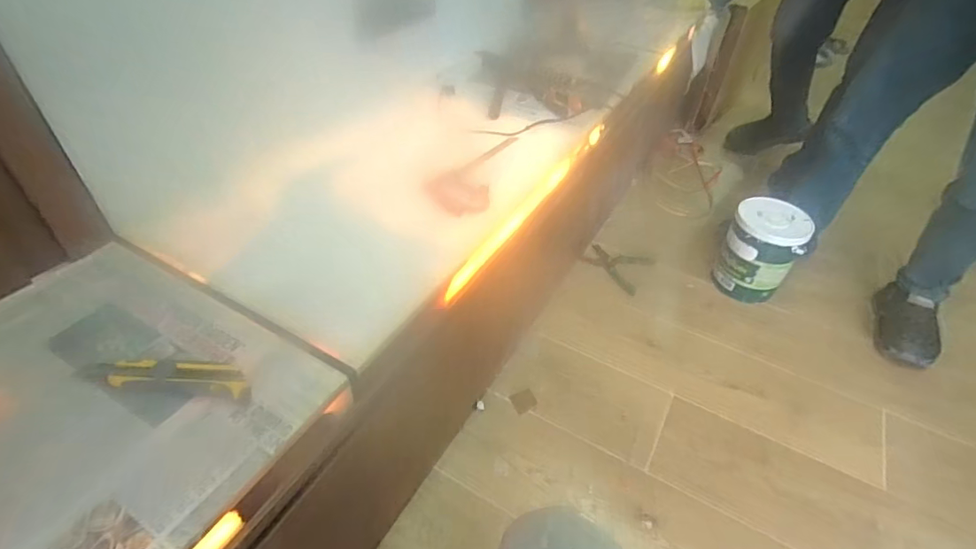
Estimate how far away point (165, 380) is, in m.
0.494
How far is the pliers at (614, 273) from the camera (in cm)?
136.7
